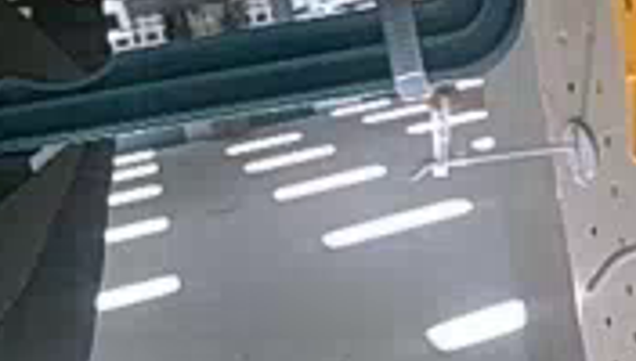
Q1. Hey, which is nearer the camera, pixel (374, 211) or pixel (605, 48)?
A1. pixel (605, 48)

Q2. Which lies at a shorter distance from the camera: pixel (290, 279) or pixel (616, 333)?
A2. pixel (616, 333)

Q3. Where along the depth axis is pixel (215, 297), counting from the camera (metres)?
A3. 3.25

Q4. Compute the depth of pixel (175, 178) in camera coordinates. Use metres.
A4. 3.84

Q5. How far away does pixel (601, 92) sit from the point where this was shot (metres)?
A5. 0.40

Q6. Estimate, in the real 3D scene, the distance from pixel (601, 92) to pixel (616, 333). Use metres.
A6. 0.15

